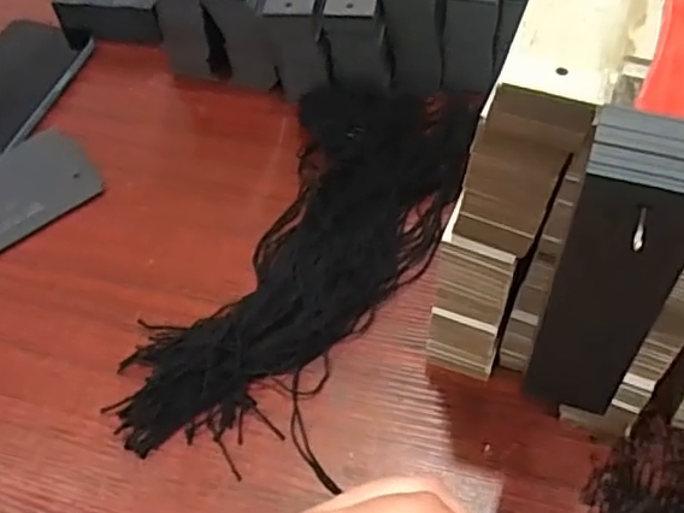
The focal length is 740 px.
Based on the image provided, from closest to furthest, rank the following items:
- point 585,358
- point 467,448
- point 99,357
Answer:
point 585,358, point 467,448, point 99,357

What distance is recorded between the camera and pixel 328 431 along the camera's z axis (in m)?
0.38

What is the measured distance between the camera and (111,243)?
45.3cm

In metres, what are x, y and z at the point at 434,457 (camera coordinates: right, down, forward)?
(0.046, 0.100, 0.367)

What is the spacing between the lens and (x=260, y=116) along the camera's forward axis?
0.51m

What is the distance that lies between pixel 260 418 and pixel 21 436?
0.12m

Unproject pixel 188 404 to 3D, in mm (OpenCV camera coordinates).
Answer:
(-78, 75, 374)

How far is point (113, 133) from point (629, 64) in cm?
37.5

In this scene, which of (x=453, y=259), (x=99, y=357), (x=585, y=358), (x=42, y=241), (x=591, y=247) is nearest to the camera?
(x=591, y=247)

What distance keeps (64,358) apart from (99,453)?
0.218 ft

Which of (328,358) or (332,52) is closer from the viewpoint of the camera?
(328,358)

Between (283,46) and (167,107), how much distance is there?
100 millimetres

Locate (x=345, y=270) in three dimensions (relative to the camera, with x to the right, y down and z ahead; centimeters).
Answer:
(0.2, 0.8, 41.5)

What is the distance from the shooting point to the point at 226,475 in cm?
36.3

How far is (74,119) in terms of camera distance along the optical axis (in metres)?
0.51

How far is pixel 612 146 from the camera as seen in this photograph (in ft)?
0.61

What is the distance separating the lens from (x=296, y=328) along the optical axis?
396 millimetres

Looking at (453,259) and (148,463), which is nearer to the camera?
(453,259)

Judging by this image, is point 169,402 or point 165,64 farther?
point 165,64

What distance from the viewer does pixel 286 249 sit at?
42.7 cm

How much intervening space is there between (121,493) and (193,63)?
299mm

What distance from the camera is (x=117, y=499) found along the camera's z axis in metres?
0.36

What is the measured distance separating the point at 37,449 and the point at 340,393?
0.16 meters
